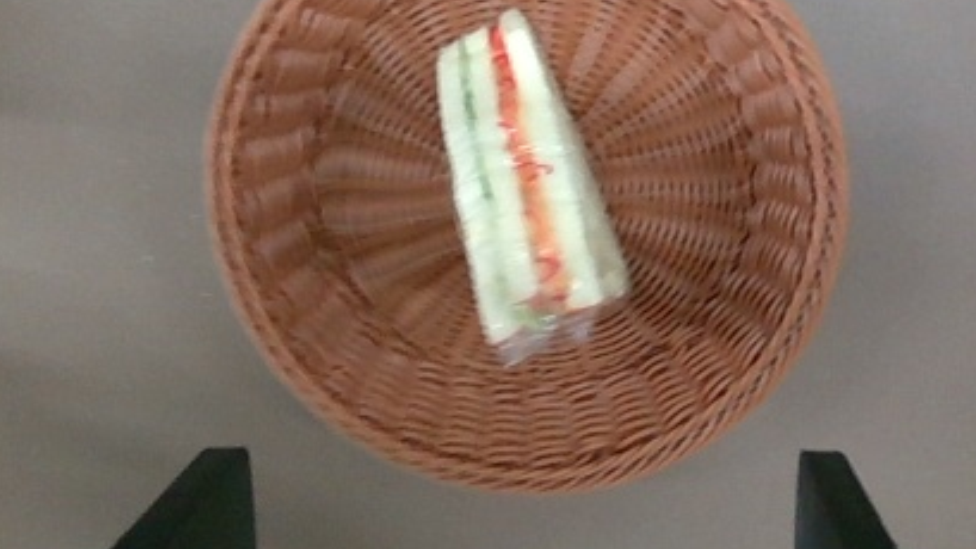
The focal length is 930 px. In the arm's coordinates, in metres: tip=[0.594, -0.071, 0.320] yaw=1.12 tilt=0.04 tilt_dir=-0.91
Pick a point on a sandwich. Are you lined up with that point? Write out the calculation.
Sandwich: pixel (523, 192)
Spot straight below the gripper: (576, 191)
Error right in the image ≈ -0.021 m
Error up in the image ≈ 0.000 m
Image right, in the arm's axes = (cos(yaw), sin(yaw)) = (cos(1.12), sin(1.12)) = (0.436, 0.900)
Image up, in the arm's axes = (-sin(yaw), cos(yaw)) = (-0.900, 0.436)
Move = error right × image right + error up × image up = -0.021 × (0.436, 0.900) + 0.000 × (-0.900, 0.436) = (-0.009, -0.019) m
Target = tip + move = (0.594, -0.071) + (-0.009, -0.019) = (0.585, -0.090) m
Length of the move = √((-0.009)² + (-0.019)²) = 0.021 m
Lined up (within 0.02 m)? 0.021 ≥ 0.02, so no
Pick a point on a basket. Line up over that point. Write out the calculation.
Basket: pixel (311, 275)
Spot straight below the gripper: (576, 191)
Error right in the image ≈ -0.136 m
Error up in the image ≈ -0.059 m
Image right, in the arm's axes = (cos(yaw), sin(yaw)) = (cos(1.12), sin(1.12)) = (0.436, 0.900)
Image up, in the arm's axes = (-sin(yaw), cos(yaw)) = (-0.900, 0.436)
Move = error right × image right + error up × image up = -0.136 × (0.436, 0.900) + (-0.059) × (-0.900, 0.436) = (-0.006, -0.148) m
Target = tip + move = (0.594, -0.071) + (-0.006, -0.148) = (0.588, -0.219) m
Length of the move = √((-0.006)² + (-0.148)²) = 0.148 m
Lined up before the move (within 0.02 m)? 0.148 ≥ 0.02, so no
